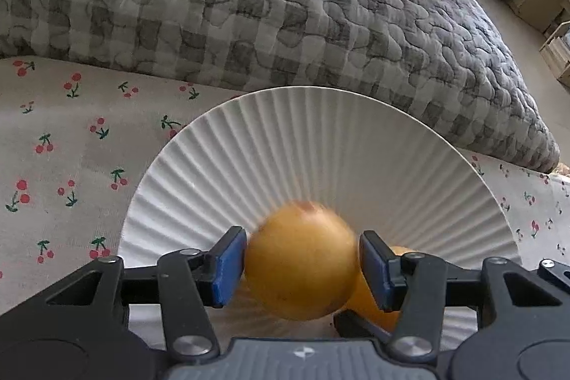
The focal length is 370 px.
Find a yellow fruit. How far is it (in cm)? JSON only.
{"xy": [302, 257], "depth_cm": 14.7}
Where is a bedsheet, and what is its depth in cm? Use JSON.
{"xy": [32, 155], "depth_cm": 16.7}
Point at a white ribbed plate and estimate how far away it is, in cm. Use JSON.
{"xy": [343, 150], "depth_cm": 21.2}
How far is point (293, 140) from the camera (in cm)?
20.0
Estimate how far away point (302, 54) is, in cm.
23.6
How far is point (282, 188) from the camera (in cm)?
19.3
